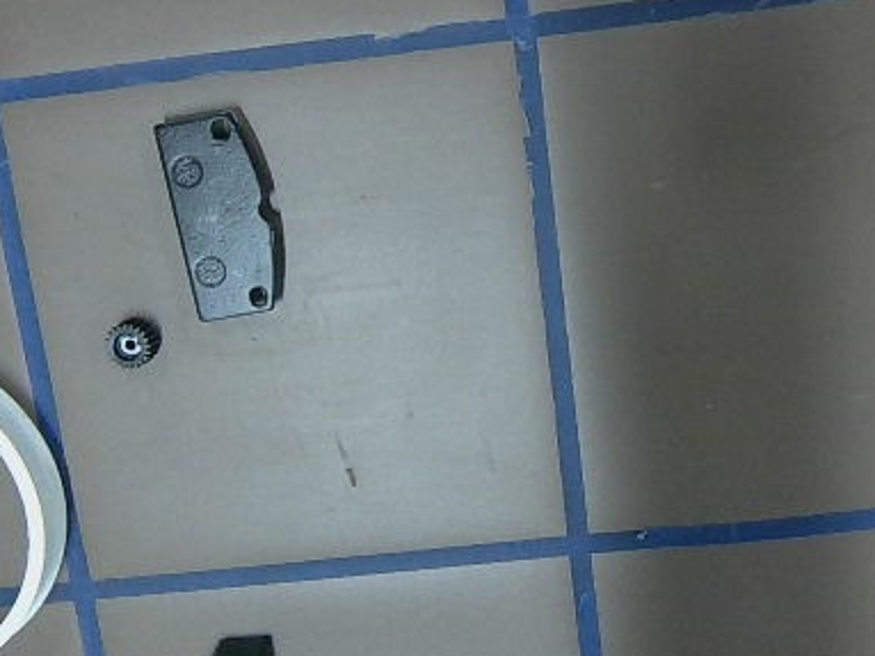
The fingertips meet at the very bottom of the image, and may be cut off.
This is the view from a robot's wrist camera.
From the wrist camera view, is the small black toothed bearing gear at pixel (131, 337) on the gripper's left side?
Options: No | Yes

Yes

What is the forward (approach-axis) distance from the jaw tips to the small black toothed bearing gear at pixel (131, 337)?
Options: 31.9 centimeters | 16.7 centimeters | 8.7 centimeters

31.9 centimeters

